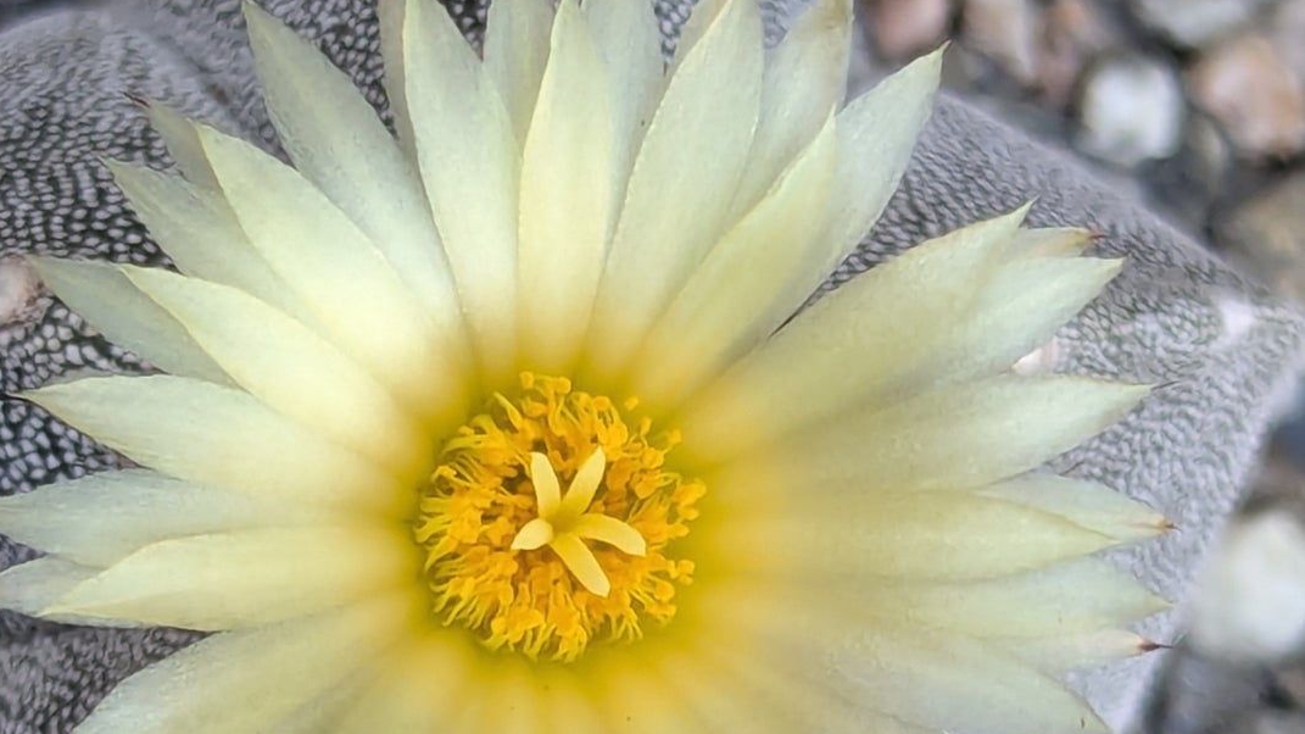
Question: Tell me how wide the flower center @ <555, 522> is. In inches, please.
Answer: 0.5

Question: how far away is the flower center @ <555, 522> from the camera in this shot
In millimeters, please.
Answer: 144

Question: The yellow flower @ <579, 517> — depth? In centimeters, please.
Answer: 14.4

